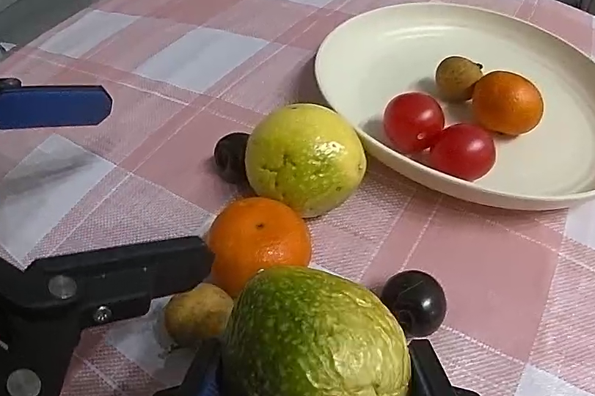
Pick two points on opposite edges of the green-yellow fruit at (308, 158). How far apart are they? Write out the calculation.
Physical span ≈ 5.2 cm
Edges: (253, 131), (359, 184)
Span in the image = √((359 − 253)² + (184 − 131)²) = 119 px
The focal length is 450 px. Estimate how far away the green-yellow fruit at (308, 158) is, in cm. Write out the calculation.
Depth = focal length × physical span ÷ span in the image = 450 × 5.2 ÷ 119 = 19.7 cm
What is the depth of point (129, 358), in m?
0.17
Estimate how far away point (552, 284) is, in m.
0.19
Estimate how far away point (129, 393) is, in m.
0.16
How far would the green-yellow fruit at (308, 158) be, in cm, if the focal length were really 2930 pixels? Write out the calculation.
Depth = focal length × physical span ÷ span in the image = 2930 × 5.2 ÷ 119 = 128.0 cm
